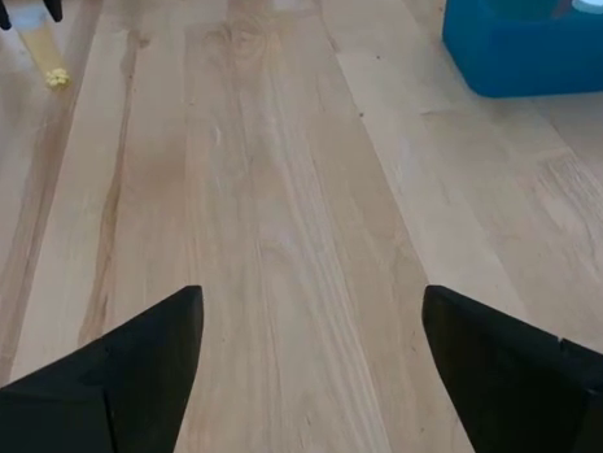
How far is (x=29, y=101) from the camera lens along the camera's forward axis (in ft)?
1.15

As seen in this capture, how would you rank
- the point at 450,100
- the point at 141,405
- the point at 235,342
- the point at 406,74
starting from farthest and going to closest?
the point at 406,74 > the point at 450,100 > the point at 235,342 > the point at 141,405

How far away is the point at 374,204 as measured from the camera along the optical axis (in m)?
0.28

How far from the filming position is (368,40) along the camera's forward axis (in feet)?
1.34

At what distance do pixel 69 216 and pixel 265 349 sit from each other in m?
0.17

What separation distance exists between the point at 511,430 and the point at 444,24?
404 millimetres

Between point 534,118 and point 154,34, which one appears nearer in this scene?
point 534,118

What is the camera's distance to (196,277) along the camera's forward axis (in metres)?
0.25

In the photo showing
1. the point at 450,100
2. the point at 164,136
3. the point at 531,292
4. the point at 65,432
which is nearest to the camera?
the point at 65,432

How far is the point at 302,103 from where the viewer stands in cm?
34.9

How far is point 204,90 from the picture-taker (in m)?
0.36

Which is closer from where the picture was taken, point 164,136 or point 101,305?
point 101,305

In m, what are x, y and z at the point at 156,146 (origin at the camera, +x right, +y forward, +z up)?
(-0.112, 0.316, 0.062)

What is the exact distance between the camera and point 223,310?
0.23 metres

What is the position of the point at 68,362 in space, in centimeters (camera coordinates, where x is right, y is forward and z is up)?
(-3.7, 6.3, -2.1)

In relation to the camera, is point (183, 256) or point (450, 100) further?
point (450, 100)

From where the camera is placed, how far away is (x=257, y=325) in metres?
0.23

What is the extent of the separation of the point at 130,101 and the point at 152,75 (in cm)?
4.1

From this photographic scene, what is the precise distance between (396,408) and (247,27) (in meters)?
0.38

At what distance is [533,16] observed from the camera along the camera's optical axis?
41.4cm

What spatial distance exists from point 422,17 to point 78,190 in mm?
368

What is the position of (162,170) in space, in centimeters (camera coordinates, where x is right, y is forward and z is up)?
(-10.2, 30.0, 4.1)

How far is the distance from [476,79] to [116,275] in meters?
0.31
